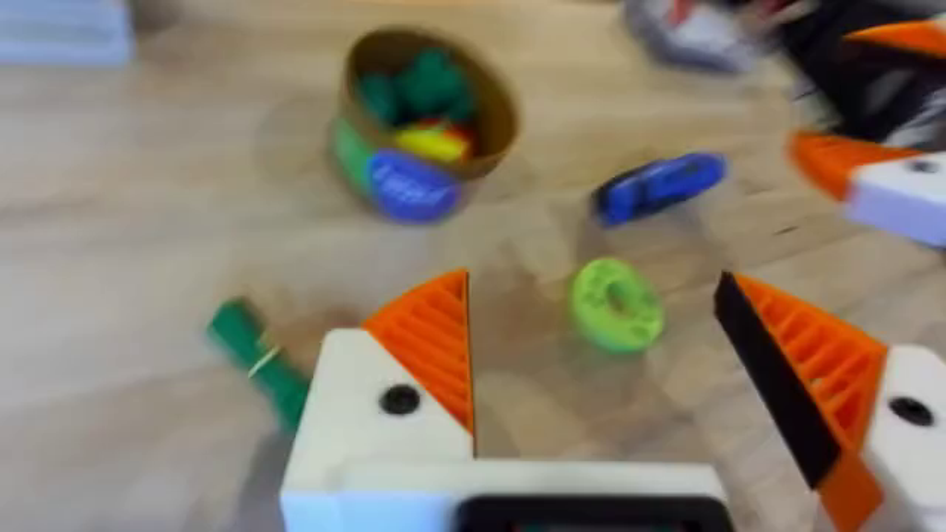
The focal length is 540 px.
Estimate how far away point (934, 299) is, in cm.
75.4
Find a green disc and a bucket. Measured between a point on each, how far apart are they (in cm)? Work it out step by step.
Green disc: at (615, 303), depth ≈ 49.5 cm
Bucket: at (419, 186), depth ≈ 39.1 cm
Difference across the image ≈ 19.4 cm
Depth difference = 49.5 - 39.1 = 10.4 cm
Total distance = sqrt(difference across the image^2 + depth difference^2) = sqrt(19.4^2 + 10.4^2) = 22.0 cm
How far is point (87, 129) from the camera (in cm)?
37.6
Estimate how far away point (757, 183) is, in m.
0.709
